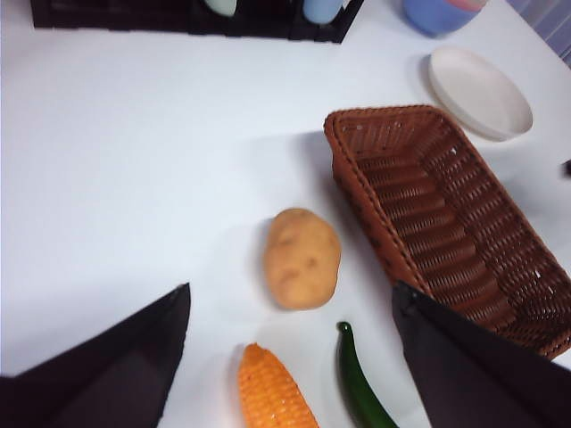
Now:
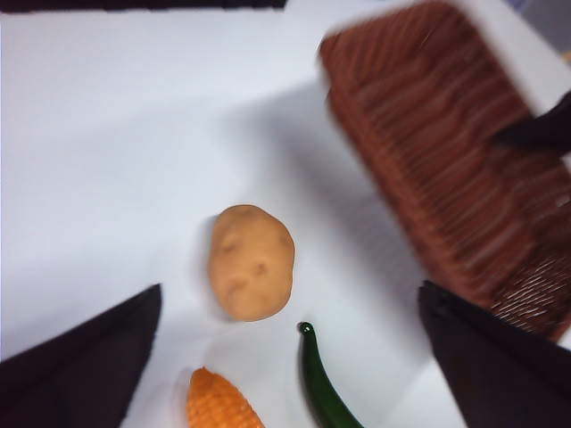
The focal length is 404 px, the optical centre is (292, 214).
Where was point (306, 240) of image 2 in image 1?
[349, 248]
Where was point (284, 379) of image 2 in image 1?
[322, 368]
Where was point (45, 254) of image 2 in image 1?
[129, 235]
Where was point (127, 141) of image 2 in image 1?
[201, 148]
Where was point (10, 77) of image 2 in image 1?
[110, 87]
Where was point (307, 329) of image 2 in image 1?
[345, 328]
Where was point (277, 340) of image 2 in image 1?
[318, 333]
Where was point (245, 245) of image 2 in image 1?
[300, 241]
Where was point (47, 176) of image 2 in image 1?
[135, 171]
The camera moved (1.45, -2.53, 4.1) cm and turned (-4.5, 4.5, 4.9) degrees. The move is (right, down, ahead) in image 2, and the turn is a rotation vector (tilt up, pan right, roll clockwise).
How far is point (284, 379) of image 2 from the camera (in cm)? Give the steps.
Same point in image 1: (322, 368)
Lens distortion: small
Without the rotation = (322, 368) rotated by (4.5, -4.5, -4.9) degrees = (301, 330)
Parallax in y = 330 - 379 = -49 px
Pixels from centre = 330 - 214 = 116 px
Depth = (focal length * move down - pixels from centre * move ahead) / parallax = (404 * (-2.53) - 116 * 4.1) / (-49) = (-1022.12 - 475.6) / (-49) = -1497.72 / (-49) = 30.6 cm
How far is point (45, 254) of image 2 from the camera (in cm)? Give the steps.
Same point in image 1: (129, 235)
Lens distortion: small
Without the rotation = (129, 235) rotated by (4.5, -4.5, -4.9) degrees = (92, 219)
Parallax in x = 92 - 45 = 47 px
Pixels from centre = 92 - 292 = -200 px
Depth = (focal length * move right - pixels from centre * move ahead) / parallax = (404 * 1.45 - (-200) * 4.1) / 47 = (585.8 - (-820)) / 47 = 1405.8 / 47 = 29.9 cm
